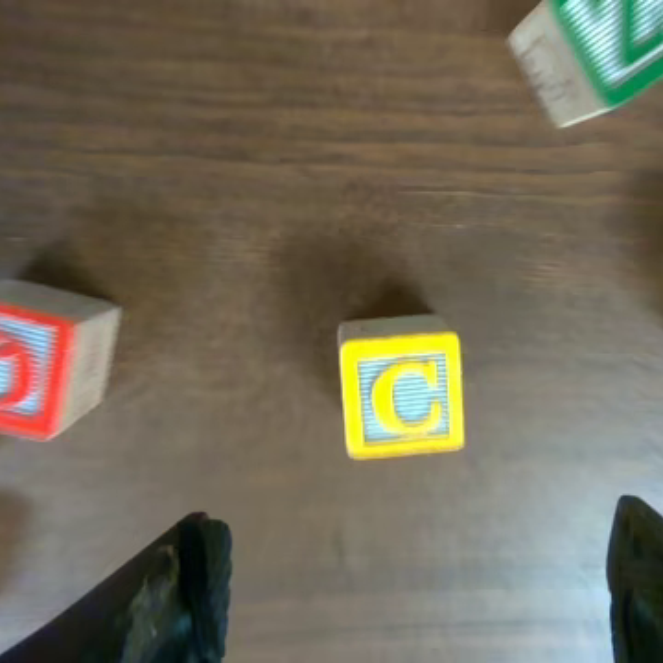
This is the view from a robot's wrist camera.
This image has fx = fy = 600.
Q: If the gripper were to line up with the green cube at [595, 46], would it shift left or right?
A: Right
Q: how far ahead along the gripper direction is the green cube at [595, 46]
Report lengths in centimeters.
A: 8.6 cm
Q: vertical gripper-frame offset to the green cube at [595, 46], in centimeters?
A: 7.1 cm up
